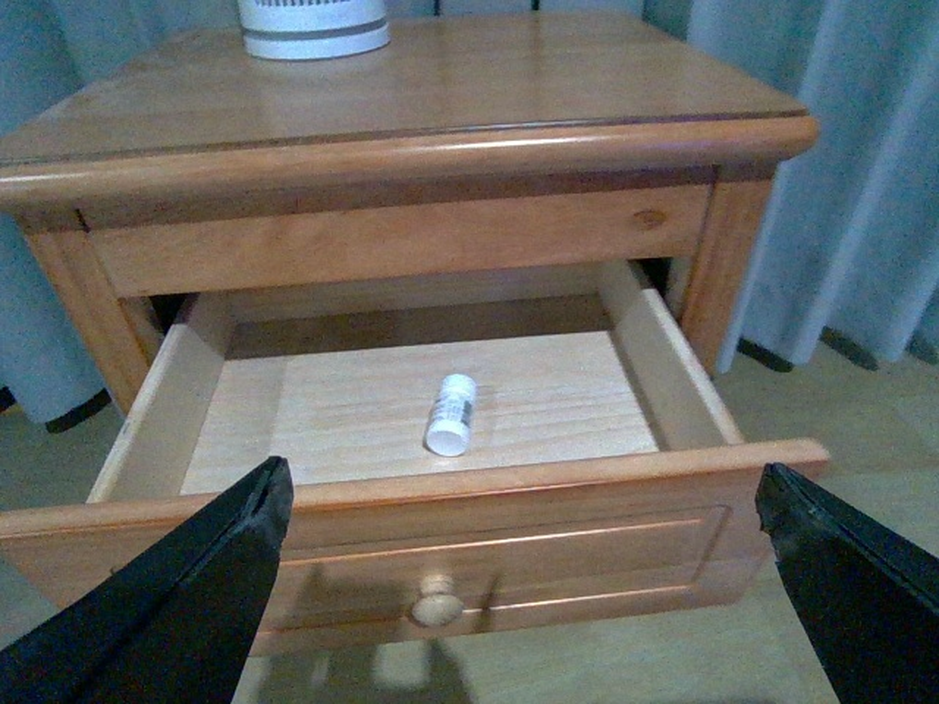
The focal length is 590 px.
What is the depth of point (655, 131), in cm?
32.7
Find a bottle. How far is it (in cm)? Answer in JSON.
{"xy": [452, 412], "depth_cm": 40.2}
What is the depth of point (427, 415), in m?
0.44
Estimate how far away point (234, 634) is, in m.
0.08
